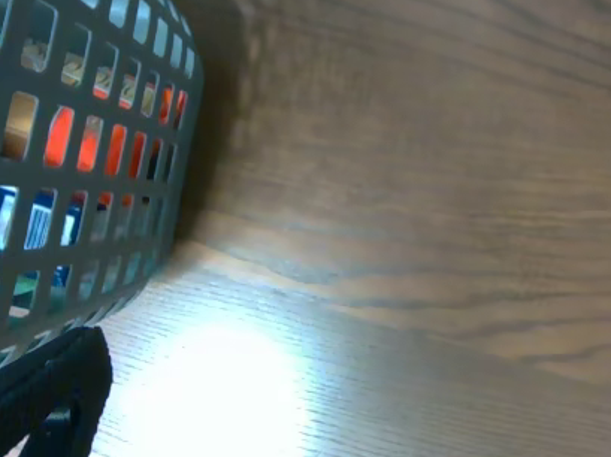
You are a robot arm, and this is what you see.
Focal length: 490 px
<question>Advance the TCP 30 centimetres along its approach direction: would it remain short of the basket seen at (50, 75)?</question>
<answer>No</answer>
<question>How should I move — left/right, up/down — so the gripper aims at the basket seen at (50, 75)? Roughly is fine. Say it as you would aloud.</question>
<answer>Thirteen centimetres to the left and three centimetres up</answer>
